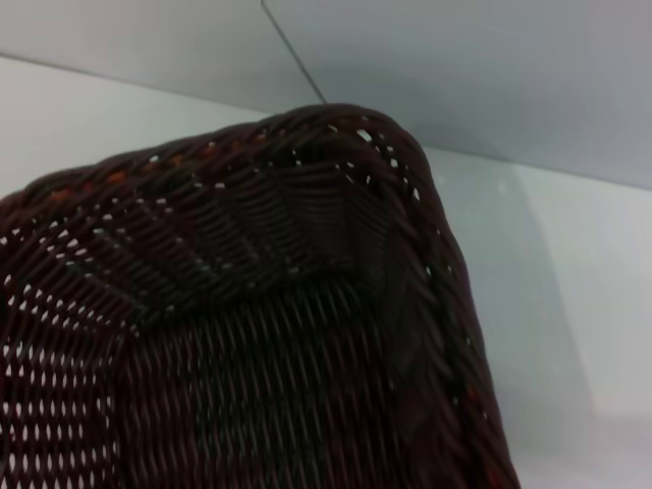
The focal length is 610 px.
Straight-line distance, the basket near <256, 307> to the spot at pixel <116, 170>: 0.103 metres.
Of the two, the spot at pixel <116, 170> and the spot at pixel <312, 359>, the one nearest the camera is the spot at pixel <116, 170>.
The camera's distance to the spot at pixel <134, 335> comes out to 0.337 metres.
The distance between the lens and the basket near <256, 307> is 0.323 metres.
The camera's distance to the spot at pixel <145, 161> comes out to 0.256 metres.
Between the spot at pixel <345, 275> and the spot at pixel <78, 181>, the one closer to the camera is the spot at pixel <78, 181>.
